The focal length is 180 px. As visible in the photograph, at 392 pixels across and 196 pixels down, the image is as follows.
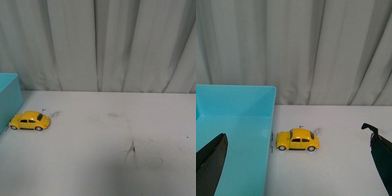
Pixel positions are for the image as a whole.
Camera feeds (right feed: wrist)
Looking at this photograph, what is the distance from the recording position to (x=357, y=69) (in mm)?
518

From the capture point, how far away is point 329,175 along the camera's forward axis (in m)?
0.380

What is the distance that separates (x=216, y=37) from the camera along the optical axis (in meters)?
0.435

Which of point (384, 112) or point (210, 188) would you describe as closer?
point (210, 188)

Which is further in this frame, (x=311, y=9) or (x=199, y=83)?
(x=199, y=83)

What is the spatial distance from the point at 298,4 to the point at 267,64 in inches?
6.72

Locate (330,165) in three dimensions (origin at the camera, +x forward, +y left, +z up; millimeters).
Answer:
(403, -80, -150)

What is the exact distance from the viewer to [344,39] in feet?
1.499

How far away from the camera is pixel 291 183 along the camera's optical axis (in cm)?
35.6

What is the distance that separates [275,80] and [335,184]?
1.013 ft

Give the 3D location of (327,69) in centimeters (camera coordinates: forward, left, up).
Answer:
(50.7, -9.3, 8.2)

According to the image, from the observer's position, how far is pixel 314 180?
0.367m

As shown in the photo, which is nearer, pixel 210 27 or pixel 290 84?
pixel 210 27

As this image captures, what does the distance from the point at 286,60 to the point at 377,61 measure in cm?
25.2

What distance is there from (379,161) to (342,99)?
508mm

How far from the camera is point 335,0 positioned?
1.313 feet

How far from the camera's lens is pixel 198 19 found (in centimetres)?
41.2

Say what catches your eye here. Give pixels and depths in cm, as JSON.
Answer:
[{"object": "toy", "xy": [297, 140], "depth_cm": 41.5}]
